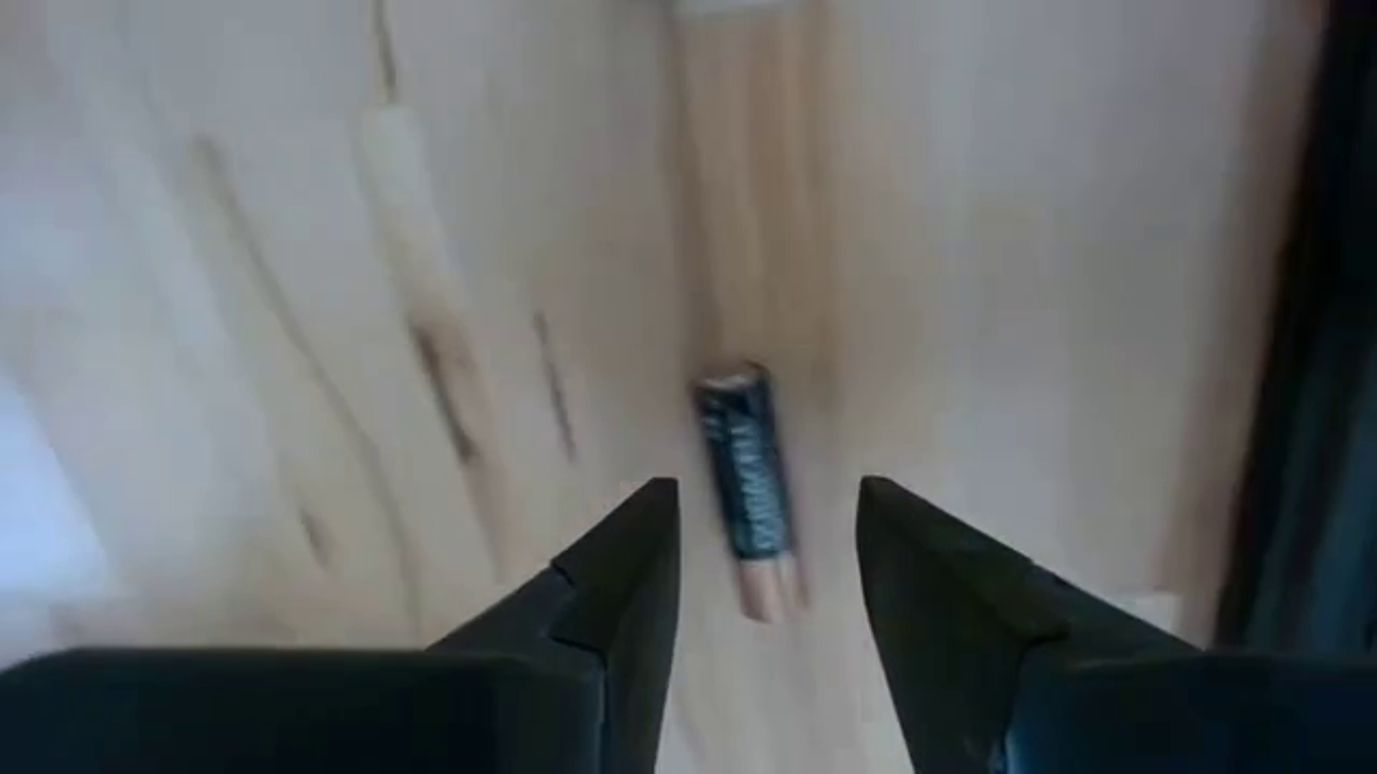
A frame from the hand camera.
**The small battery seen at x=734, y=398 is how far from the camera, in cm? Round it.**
12 cm.

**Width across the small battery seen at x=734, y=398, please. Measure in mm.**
12 mm.

